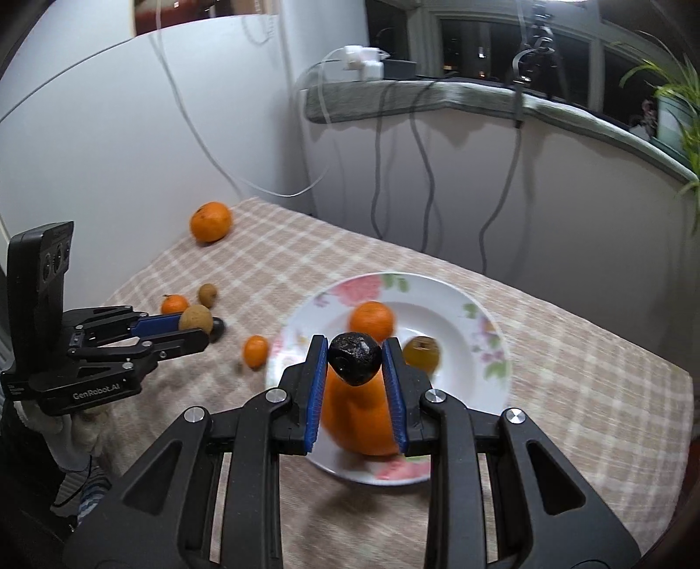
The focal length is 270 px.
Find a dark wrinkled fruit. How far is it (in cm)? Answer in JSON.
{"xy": [355, 358], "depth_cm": 11.0}
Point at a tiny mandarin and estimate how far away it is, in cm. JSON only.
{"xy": [255, 350], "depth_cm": 21.4}
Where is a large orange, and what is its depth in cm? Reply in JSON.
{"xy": [359, 424], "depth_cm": 12.5}
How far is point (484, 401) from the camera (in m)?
0.15
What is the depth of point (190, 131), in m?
0.35
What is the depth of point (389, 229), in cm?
55.7
